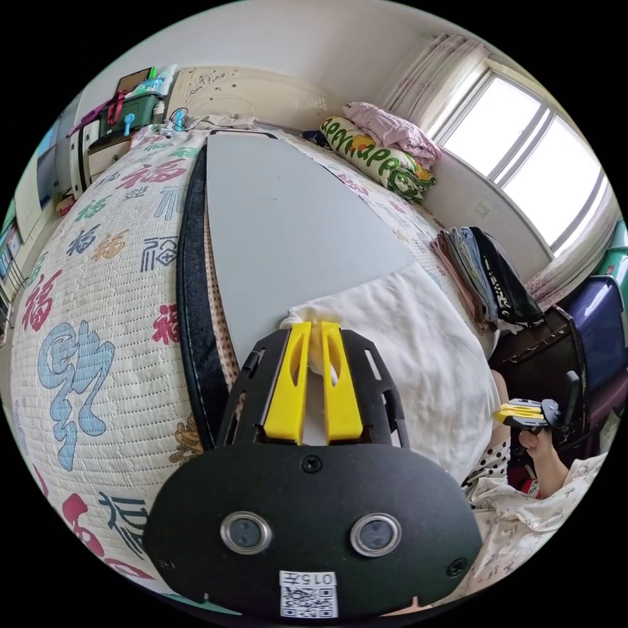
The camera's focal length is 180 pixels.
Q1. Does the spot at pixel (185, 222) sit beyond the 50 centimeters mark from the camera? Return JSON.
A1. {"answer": false}

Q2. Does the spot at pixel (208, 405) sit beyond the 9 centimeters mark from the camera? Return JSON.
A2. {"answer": true}

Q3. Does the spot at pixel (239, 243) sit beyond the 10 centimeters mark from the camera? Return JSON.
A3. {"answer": true}

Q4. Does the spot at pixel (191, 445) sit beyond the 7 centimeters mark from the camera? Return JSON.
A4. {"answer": true}

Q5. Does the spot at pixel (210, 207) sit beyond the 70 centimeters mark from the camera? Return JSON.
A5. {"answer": false}

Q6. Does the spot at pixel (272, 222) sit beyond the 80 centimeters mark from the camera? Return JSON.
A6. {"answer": false}

